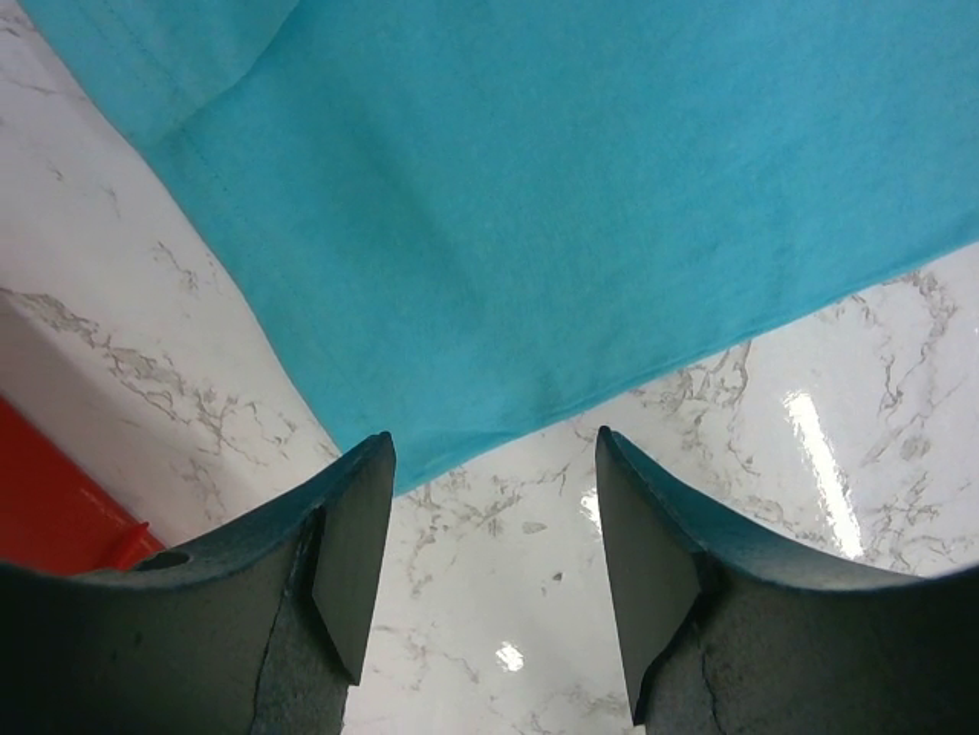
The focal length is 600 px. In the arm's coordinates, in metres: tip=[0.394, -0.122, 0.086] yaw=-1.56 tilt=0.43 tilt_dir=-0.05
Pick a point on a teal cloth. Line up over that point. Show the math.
Teal cloth: at (484, 215)
Where the gripper would land: (488, 334)
Error right in the picture ≈ -0.001 m
Error up in the picture ≈ 0.042 m
Picture right, in the arm's axes = (cos(yaw), sin(yaw)) = (cos(-1.56), sin(-1.56)) = (0.011, -1.000)
Picture up, in the arm's axes = (-sin(yaw), cos(yaw)) = (1.000, 0.011)
Move = error right × picture right + error up × picture up = -0.001 × (0.011, -1.000) + 0.042 × (1.000, 0.011) = (0.042, 0.001) m
Target = tip + move = (0.394, -0.122) + (0.042, 0.001) = (0.436, -0.121) m
Length of the move = √(0.042² + 0.001²) = 0.042 m
Lined up to begin with (within 0.02 m)? 0.042 ≥ 0.02, so no
